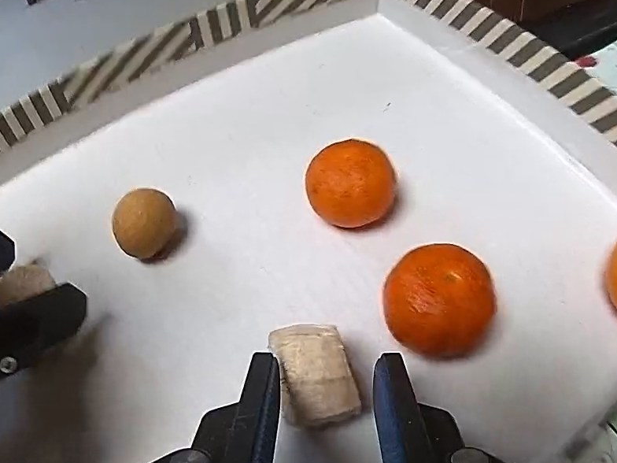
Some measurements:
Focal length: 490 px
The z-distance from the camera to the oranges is 15.6 centimeters.
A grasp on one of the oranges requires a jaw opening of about 3.1 centimeters.
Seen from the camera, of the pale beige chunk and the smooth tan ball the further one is the smooth tan ball.
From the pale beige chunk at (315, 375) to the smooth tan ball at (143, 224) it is 8.0 centimeters.
